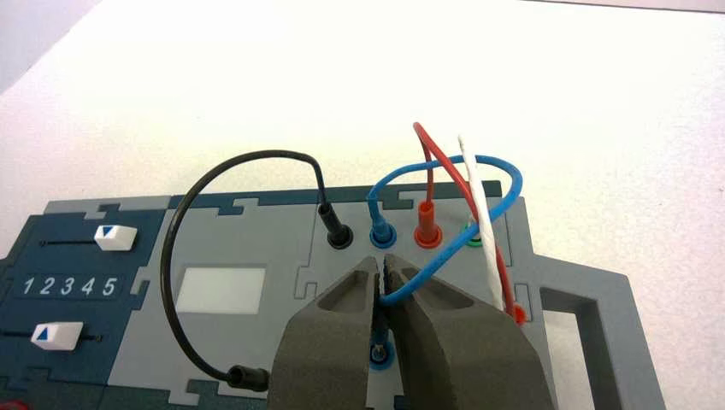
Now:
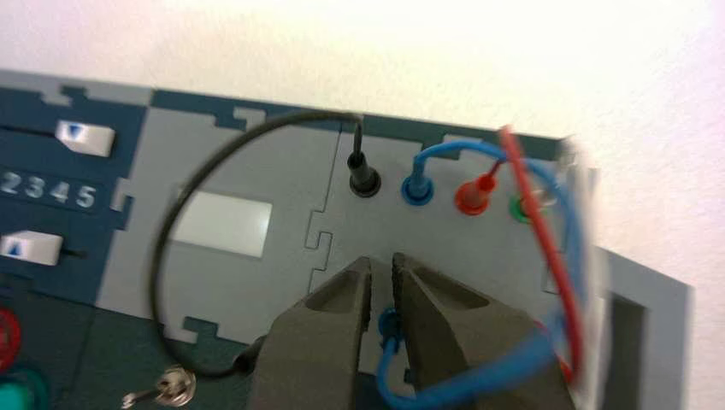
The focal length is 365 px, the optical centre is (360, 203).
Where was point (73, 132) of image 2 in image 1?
[105, 232]
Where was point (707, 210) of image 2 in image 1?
[659, 238]
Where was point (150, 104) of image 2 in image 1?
[168, 207]
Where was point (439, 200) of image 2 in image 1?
[402, 241]
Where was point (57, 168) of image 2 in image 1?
[88, 267]
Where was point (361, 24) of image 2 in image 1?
[336, 141]
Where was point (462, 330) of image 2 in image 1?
on the gripper
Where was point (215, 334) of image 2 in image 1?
[216, 391]
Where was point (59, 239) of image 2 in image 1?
[81, 324]
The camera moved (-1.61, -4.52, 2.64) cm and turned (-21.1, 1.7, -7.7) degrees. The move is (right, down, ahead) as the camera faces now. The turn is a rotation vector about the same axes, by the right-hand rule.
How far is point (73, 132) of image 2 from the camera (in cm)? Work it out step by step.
Same point in image 1: (105, 232)
Lens distortion: small
With the camera's turn undone = (105, 232) rotated by (21.1, -1.7, 7.7) degrees = (80, 55)
Parallax in y = 55 - 132 = -77 px
Pixels from centre = 55 - 203 = -148 px
Depth = (focal length * move down - pixels from centre * move ahead) / parallax = (365 * (-4.52) - (-148) * 2.64) / (-77) = (-1649.8 - (-390.72)) / (-77) = -1259.08 / (-77) = 16.4 cm
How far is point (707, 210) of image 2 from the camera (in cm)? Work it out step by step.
Same point in image 1: (659, 238)
Lens distortion: small
With the camera's turn undone = (659, 238) rotated by (21.1, -1.7, 7.7) degrees = (647, 142)
Parallax in y = 142 - 210 = -68 px
Pixels from centre = 142 - 203 = -61 px
Depth = (focal length * move down - pixels from centre * move ahead) / parallax = (365 * (-4.52) - (-61) * 2.64) / (-68) = (-1649.8 - (-161.04)) / (-68) = -1488.76 / (-68) = 21.9 cm
